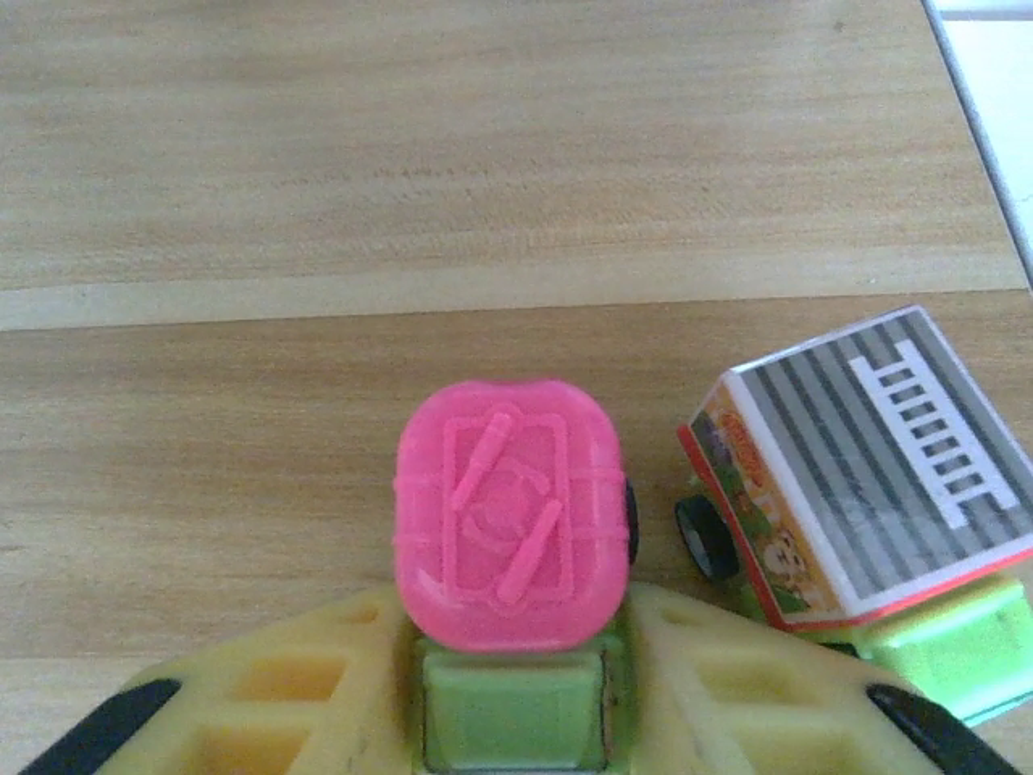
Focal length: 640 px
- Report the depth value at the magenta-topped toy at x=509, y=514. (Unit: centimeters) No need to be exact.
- 7 cm
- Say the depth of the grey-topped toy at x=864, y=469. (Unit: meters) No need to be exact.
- 0.07 m
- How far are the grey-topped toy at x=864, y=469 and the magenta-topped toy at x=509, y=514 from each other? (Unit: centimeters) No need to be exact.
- 4 cm
